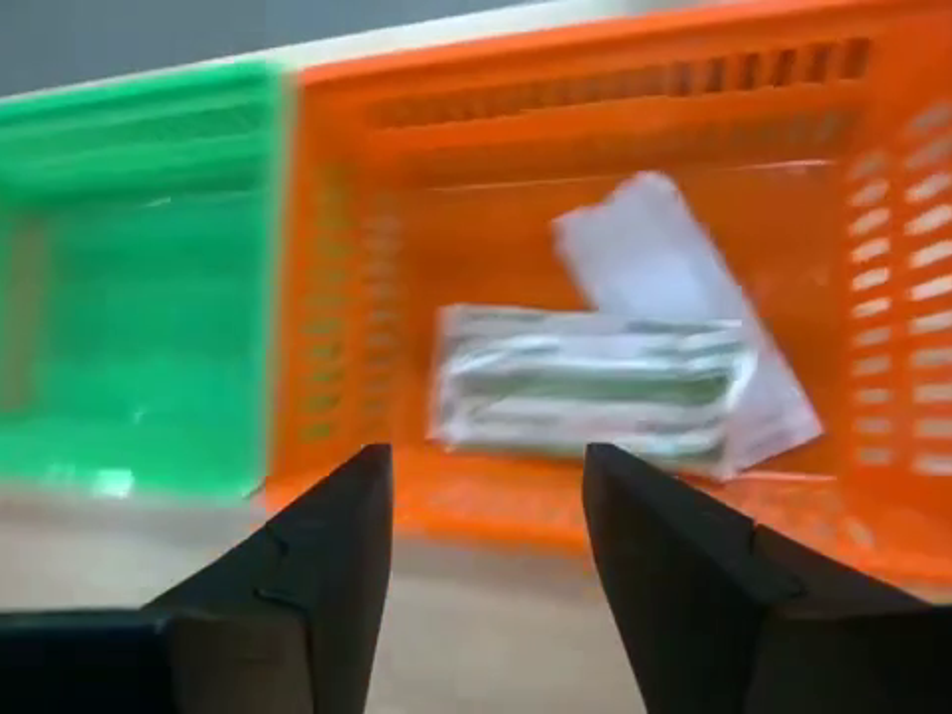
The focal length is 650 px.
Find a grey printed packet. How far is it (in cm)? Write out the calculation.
Position in the image: (554, 379)
Edges: (435, 369), (737, 401)
Size in the image = sqrt((737 - 435)**2 + (401 - 369)**2) = 304 px
True size ~ 8.4 cm
Depth = focal length * true size / size in the image = 650 * 8.4 / 304 = 18.0 cm
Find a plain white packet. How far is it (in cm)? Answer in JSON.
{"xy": [637, 250], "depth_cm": 17.7}
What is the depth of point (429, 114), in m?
0.17
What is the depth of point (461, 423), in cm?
19.3
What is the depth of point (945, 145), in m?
0.13
